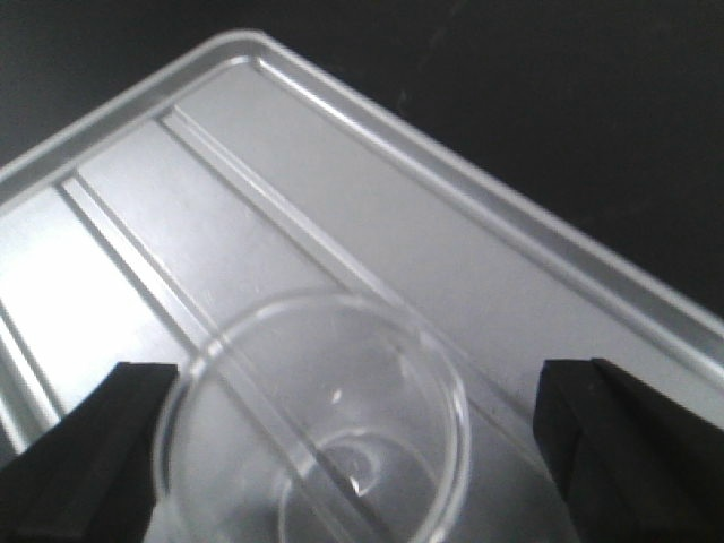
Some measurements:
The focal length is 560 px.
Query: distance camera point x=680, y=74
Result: approx. 8 inches
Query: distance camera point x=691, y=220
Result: approx. 7 inches
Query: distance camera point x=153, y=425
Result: approx. 4 inches
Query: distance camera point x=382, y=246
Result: approx. 7 inches
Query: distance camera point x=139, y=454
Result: approx. 4 inches
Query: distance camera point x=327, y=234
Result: approx. 7 inches
